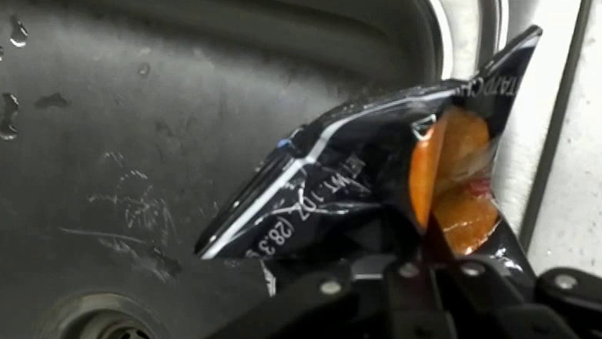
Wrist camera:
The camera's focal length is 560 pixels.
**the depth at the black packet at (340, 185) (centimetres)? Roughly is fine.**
about 15 cm

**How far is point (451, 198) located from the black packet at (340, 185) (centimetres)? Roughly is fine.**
about 3 cm

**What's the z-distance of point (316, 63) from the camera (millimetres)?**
about 371 mm

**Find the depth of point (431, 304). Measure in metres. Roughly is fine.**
about 0.11 m

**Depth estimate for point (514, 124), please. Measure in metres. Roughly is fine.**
about 0.24 m

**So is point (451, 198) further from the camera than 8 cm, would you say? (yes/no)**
yes

